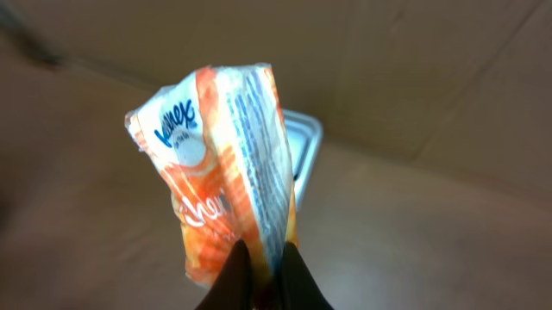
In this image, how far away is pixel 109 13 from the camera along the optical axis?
0.386 m

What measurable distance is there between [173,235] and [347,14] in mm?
348

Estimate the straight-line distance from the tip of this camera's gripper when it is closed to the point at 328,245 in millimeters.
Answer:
311

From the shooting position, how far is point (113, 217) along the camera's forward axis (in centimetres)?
40.1

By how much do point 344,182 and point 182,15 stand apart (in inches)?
12.76

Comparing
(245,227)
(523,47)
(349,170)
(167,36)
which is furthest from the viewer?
(349,170)

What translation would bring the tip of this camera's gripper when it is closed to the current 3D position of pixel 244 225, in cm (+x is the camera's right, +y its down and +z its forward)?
(-0.8, -1.4, -1.5)

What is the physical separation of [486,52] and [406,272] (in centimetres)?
27.3

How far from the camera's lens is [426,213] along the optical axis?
40.8cm

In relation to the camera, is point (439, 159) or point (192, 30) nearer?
point (192, 30)

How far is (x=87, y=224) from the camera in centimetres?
39.5

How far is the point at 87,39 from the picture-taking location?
452mm

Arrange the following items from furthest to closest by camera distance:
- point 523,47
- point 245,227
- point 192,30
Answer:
point 192,30 > point 523,47 > point 245,227

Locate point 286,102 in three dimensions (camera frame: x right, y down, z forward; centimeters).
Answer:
(2.0, -7.6, 41.2)

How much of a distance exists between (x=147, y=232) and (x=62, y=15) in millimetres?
355

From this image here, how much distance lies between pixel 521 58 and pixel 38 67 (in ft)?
2.557

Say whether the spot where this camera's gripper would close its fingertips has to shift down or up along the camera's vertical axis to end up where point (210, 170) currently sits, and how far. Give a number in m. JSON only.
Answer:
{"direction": "up", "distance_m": 0.030}

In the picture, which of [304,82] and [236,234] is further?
[304,82]

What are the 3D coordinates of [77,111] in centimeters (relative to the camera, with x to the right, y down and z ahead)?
(-35.8, -7.7, 50.6)

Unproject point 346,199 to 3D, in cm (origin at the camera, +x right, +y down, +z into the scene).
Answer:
(10.9, 6.9, 41.9)

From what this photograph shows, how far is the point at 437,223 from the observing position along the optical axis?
1.312 ft

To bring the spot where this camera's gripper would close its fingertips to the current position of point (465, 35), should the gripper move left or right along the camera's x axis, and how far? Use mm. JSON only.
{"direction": "right", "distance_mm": 178}

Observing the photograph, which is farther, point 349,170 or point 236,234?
point 349,170

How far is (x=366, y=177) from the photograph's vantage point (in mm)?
438

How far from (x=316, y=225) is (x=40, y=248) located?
1.248ft

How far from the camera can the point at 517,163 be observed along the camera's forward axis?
36.3 centimetres

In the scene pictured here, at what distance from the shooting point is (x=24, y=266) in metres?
0.365
